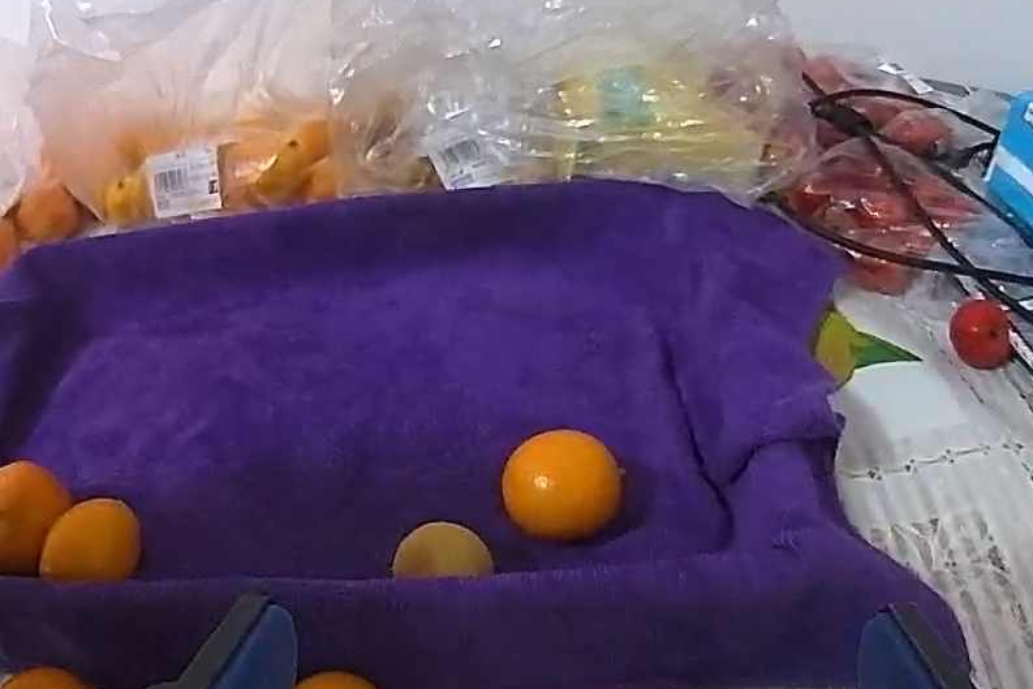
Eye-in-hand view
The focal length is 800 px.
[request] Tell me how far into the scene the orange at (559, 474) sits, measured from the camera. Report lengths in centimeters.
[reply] 22.7 cm.
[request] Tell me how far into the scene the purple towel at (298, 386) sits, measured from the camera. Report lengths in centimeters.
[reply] 29.8 cm.
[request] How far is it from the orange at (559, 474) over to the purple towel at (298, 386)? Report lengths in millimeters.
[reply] 128 mm.
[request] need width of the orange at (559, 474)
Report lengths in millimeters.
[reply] 35 mm.
